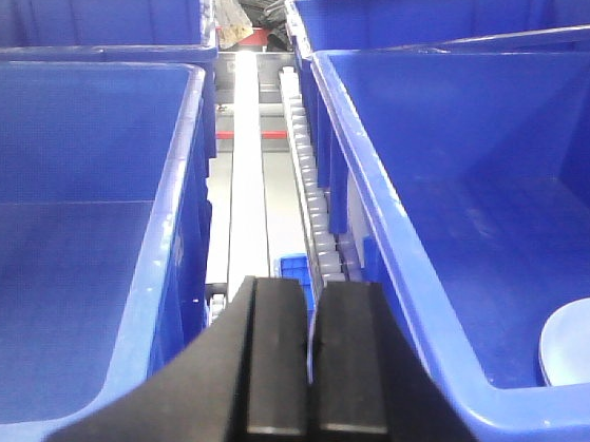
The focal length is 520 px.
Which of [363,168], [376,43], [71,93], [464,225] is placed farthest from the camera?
[376,43]

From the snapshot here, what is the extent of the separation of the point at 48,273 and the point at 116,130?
0.538 feet

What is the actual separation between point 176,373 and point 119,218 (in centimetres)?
53.5

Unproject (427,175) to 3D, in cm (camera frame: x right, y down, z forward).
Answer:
(17.2, -5.9, 67.0)

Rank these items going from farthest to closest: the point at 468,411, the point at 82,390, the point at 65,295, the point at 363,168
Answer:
the point at 65,295, the point at 82,390, the point at 363,168, the point at 468,411

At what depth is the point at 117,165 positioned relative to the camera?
1.917ft

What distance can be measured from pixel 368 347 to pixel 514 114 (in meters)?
0.61

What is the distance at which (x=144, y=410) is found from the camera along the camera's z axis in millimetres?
73

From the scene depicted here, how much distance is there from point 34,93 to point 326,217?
0.34m

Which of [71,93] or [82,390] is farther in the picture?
[71,93]

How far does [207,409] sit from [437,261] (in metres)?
0.50

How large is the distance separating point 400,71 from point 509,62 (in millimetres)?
126

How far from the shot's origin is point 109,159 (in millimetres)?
581

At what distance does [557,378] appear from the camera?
0.42m

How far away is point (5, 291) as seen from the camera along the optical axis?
19.46 inches

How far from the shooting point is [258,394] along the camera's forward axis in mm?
85

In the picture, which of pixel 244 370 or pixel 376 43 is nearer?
pixel 244 370

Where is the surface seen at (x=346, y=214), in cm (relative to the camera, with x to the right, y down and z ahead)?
(5.3, -0.6, 53.4)

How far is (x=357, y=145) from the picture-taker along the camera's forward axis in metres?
0.38

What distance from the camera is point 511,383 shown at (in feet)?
1.39

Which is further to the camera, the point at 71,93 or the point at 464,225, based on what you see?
the point at 464,225

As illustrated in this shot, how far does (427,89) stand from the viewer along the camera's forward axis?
1.999 ft

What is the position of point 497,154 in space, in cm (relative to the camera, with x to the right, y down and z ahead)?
(25.7, -8.4, 65.7)
